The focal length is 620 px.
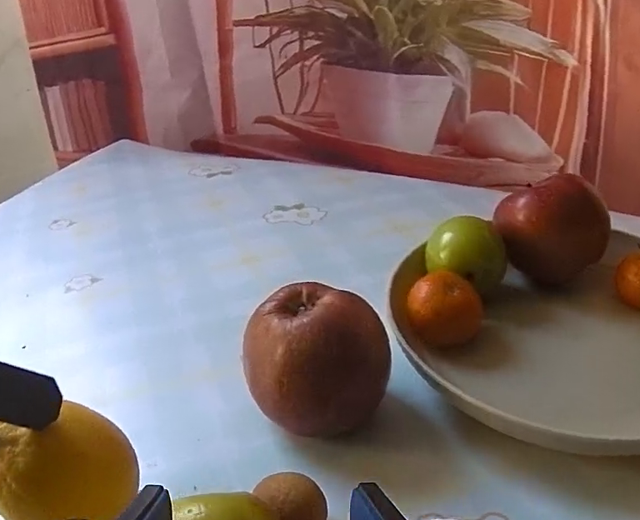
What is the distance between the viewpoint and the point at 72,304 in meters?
0.373

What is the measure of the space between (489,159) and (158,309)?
1.244ft

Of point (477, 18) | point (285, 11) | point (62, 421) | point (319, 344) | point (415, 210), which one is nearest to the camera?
point (62, 421)

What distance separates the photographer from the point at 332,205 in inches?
18.77

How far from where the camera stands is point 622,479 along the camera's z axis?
227mm

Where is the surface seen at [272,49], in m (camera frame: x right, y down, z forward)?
(-0.047, -0.231, 0.654)

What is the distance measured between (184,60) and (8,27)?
1.480 ft

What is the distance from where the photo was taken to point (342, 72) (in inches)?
24.85

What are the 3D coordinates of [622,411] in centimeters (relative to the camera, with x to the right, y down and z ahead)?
(14.1, 6.4, 25.7)

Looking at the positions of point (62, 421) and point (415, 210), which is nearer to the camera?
point (62, 421)

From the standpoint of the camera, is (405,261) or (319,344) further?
(405,261)

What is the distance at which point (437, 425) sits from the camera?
265mm

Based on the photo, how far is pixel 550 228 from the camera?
32.4 centimetres

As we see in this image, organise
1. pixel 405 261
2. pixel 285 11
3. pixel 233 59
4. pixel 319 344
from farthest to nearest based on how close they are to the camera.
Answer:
pixel 233 59 → pixel 285 11 → pixel 405 261 → pixel 319 344

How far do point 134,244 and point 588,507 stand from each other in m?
0.347

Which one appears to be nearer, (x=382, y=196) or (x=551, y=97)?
(x=382, y=196)

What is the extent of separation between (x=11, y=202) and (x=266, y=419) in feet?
1.334

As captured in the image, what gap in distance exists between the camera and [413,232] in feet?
1.412

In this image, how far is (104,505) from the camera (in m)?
0.181

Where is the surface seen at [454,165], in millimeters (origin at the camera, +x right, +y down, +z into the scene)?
(136, -97, 617)

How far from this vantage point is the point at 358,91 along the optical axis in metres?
0.634

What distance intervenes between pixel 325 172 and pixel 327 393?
0.332 m

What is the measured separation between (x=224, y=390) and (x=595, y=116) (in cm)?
44.1
